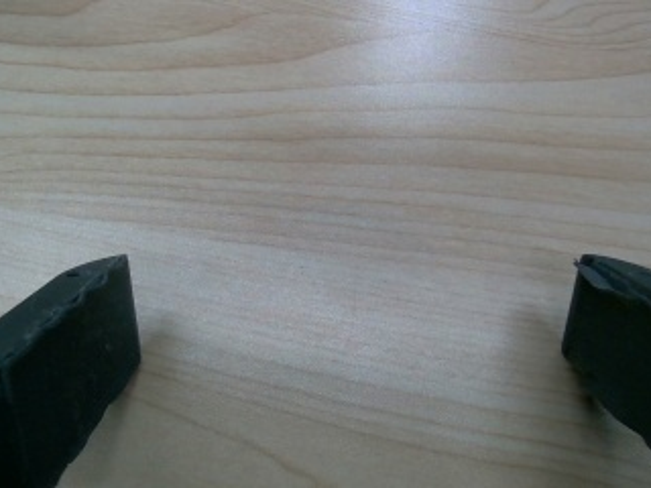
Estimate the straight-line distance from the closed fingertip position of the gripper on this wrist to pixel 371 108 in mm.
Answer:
45

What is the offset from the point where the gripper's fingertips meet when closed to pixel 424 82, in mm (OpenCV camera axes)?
(23, -53, 14)

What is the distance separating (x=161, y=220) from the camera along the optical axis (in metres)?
0.107

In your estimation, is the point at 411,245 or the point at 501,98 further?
the point at 501,98

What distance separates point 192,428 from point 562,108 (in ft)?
0.401

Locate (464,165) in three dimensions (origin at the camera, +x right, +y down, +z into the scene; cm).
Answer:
(3.5, -2.0, 11.4)

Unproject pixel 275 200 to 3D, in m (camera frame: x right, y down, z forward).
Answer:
(-0.012, -0.011, 0.109)

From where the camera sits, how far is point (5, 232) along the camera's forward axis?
10.5 centimetres

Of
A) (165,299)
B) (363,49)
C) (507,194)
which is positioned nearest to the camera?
(165,299)

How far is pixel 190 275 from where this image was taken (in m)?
0.101

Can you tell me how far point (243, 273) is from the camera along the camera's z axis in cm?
10.0

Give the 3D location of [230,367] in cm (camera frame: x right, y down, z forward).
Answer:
(-2.0, 2.6, 9.1)

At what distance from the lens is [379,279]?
0.099m

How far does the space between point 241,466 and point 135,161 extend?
7.9 cm

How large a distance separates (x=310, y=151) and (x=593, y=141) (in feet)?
0.243

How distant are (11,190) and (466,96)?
0.124 meters

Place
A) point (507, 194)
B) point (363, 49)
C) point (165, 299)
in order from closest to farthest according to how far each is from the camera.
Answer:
point (165, 299), point (507, 194), point (363, 49)

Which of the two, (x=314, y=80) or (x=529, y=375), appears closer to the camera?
(x=529, y=375)

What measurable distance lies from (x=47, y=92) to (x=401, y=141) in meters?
0.104

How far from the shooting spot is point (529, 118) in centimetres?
12.1

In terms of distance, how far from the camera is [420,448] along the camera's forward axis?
8.5 centimetres

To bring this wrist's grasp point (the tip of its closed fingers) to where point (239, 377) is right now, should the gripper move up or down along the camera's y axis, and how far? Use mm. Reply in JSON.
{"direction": "down", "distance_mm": 21}

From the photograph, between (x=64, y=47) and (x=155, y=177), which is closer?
(x=155, y=177)

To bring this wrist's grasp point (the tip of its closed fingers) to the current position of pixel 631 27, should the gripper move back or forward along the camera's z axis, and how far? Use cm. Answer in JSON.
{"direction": "forward", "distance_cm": 2.4}

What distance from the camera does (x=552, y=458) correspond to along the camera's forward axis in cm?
8.5

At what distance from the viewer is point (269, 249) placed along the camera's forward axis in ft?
0.338
